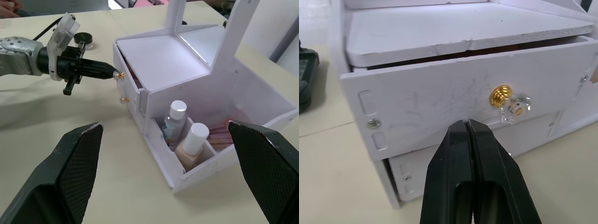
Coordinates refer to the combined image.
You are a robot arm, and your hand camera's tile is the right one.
the gold knob @ (x=502, y=96) span across	1.3cm
